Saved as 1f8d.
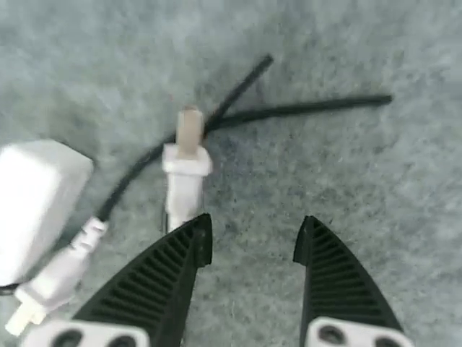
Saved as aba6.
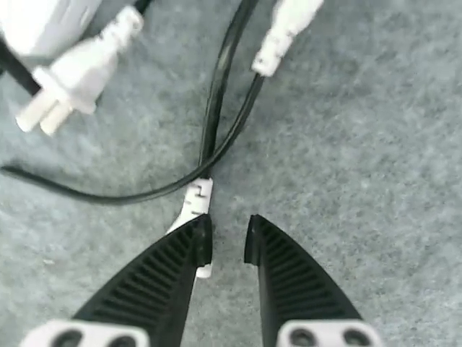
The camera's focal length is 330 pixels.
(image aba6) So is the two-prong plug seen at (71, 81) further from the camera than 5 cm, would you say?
Yes
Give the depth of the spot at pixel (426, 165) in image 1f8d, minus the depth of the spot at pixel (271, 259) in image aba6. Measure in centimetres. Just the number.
2.8
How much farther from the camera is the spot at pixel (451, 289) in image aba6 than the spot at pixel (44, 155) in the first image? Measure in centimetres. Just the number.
3.3
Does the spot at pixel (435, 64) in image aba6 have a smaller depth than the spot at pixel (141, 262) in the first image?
No
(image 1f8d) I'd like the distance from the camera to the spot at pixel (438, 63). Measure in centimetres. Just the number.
12.1
